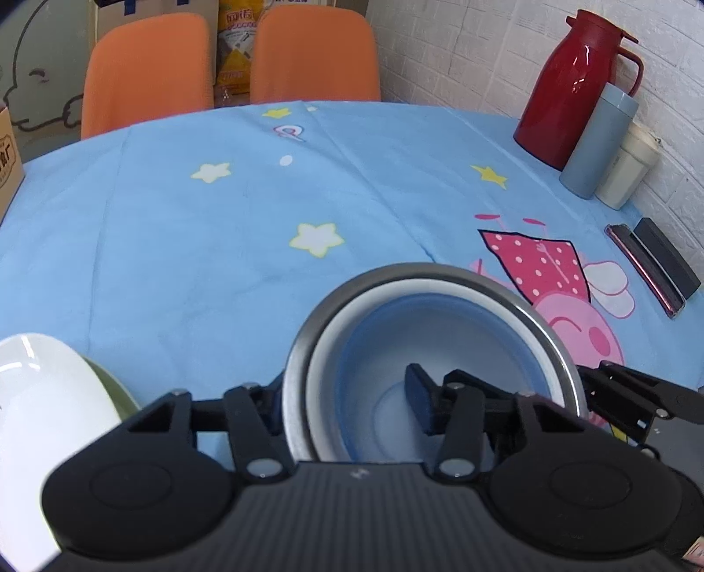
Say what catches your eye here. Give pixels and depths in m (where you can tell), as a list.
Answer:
- steel bowl (455, 337): 0.153 m
- white plate (40, 396)
- blue bowl (396, 335): 0.146 m
- blue tablecloth (185, 247): 0.202 m
- green plate (117, 387)

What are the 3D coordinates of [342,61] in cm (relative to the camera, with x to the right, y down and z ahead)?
(-5.6, -62.8, 72.7)

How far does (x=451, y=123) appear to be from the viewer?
0.449 metres

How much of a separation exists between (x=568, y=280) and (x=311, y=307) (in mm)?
228

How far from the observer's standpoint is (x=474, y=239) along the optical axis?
264 millimetres

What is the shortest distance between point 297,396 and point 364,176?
0.236 meters

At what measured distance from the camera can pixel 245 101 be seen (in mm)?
894

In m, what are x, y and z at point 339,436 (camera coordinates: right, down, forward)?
(-0.008, 0.050, 0.106)

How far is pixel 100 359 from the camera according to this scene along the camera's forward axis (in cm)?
13.9

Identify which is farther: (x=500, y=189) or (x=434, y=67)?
(x=434, y=67)

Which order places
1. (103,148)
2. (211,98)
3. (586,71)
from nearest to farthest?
(103,148)
(586,71)
(211,98)

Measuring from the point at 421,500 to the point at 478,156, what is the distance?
16.60 inches

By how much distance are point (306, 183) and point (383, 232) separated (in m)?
0.085

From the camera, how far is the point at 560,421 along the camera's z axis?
0.075 metres

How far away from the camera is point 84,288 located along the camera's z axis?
0.162m

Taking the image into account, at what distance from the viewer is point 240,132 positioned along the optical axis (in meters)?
0.314

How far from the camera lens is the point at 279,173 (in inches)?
10.84

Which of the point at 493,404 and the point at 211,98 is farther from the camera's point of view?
the point at 211,98
